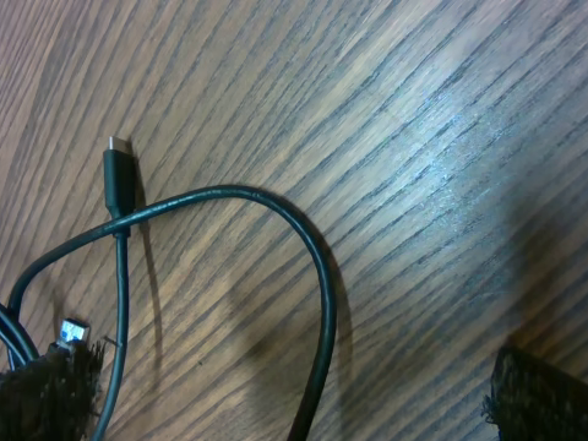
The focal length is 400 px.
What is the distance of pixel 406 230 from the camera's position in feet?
0.39

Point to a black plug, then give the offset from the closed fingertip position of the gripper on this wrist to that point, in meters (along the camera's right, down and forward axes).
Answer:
(115, 173), offset (-0.073, -0.053, 0.064)

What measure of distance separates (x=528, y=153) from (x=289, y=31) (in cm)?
8.2

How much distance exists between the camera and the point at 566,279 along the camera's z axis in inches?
3.94

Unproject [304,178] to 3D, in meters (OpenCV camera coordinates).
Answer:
(0.004, -0.014, 0.132)

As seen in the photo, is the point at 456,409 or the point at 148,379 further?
the point at 148,379

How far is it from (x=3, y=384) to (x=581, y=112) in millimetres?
136

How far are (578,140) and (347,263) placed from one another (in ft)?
0.23

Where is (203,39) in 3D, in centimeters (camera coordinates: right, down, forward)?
(-3.3, -6.7, 14.6)

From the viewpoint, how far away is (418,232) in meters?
0.12

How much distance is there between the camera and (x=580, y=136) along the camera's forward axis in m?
0.10

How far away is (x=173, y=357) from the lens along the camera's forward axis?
16.3 cm

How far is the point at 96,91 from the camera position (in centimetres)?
17.4

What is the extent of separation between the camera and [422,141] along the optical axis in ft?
0.37

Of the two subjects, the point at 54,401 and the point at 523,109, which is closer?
the point at 54,401

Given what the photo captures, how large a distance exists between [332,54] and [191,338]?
0.384ft

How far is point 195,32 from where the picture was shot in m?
0.15

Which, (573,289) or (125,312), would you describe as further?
(125,312)
